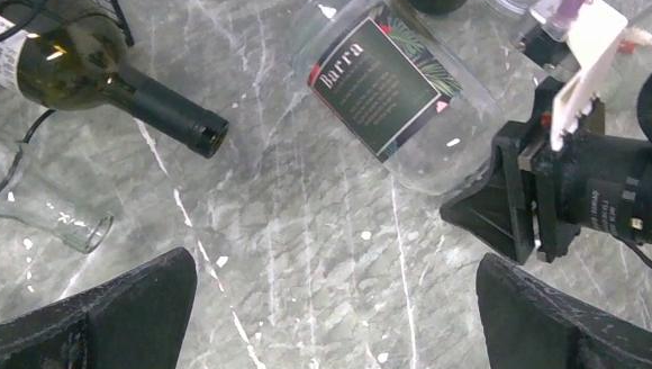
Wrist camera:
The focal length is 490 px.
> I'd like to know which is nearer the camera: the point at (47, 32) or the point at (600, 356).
The point at (600, 356)
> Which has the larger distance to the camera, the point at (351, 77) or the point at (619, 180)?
The point at (351, 77)
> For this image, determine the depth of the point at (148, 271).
About 12.0 centimetres
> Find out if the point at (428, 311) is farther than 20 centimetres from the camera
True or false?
True
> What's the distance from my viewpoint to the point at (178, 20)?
About 39.6 centimetres
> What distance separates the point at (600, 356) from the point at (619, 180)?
About 21.2 centimetres
